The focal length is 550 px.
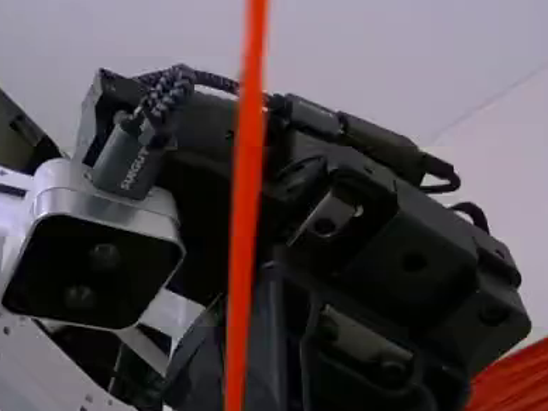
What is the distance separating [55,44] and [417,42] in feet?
1.665

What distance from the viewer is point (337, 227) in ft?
0.501

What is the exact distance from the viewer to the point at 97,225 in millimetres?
136

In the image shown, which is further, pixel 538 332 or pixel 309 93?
pixel 309 93

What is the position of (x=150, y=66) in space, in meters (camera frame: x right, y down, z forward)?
(-0.177, -0.198, 0.775)

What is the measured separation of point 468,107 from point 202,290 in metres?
0.747

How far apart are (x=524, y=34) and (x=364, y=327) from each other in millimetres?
771

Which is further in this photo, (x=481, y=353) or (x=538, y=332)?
(x=538, y=332)

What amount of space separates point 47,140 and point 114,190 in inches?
74.80

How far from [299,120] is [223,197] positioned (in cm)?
4.1

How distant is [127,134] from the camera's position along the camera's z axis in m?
0.136

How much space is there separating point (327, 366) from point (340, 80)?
2.308ft

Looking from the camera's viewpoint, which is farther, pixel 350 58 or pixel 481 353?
pixel 350 58

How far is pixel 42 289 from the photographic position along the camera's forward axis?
145 millimetres

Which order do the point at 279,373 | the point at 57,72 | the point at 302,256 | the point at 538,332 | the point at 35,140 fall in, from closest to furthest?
the point at 279,373
the point at 302,256
the point at 538,332
the point at 57,72
the point at 35,140

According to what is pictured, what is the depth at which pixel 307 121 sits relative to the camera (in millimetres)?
185

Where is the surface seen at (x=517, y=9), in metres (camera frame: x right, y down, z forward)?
(0.331, -0.268, 0.773)

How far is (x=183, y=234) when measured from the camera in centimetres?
16.7

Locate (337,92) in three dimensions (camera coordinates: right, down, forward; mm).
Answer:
(91, -165, 814)

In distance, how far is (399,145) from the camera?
0.203m

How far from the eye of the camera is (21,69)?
2.509 feet

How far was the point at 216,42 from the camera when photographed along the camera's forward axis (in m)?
0.765

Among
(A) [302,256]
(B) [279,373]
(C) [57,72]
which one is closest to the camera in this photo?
(B) [279,373]
